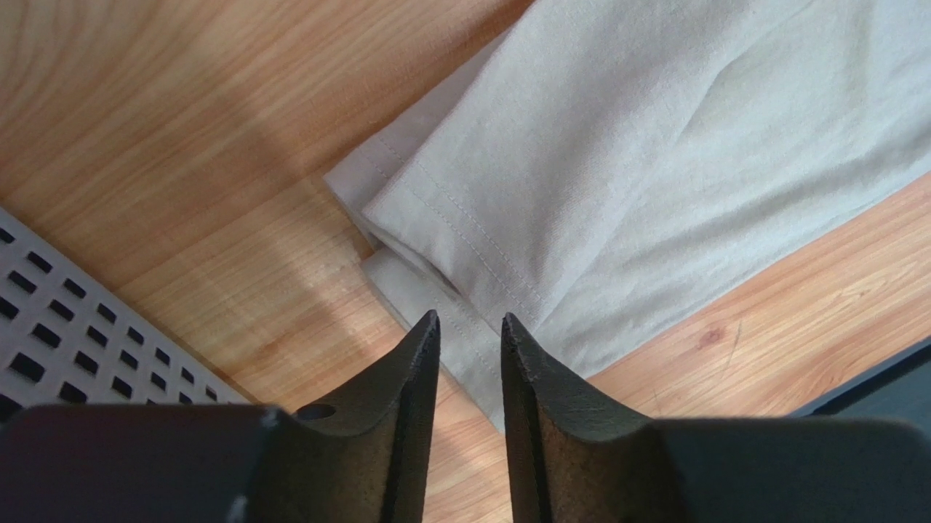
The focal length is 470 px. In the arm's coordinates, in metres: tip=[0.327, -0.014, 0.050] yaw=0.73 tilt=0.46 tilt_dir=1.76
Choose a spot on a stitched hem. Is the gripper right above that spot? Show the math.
Stitched hem: pixel (458, 234)
Going straight down, the gripper lands at: (458, 298)
Gap right in the image ≈ 0.002 m
Gap up in the image ≈ 0.023 m
Image right, in the arm's axes = (cos(yaw), sin(yaw)) = (cos(0.73), sin(0.73)) = (0.745, 0.667)
Image up, in the arm's axes = (-sin(yaw), cos(yaw)) = (-0.667, 0.745)
Move = gap right × image right + gap up × image up = 0.002 × (0.745, 0.667) + 0.023 × (-0.667, 0.745) = (-0.014, 0.018) m
Goal = tip + move = (0.327, -0.014) + (-0.014, 0.018) = (0.313, 0.004) m
Length of the move = √((-0.014)² + 0.018²) = 0.023 m
Lined up (within 0.02 m)? 0.023 ≥ 0.02, so no
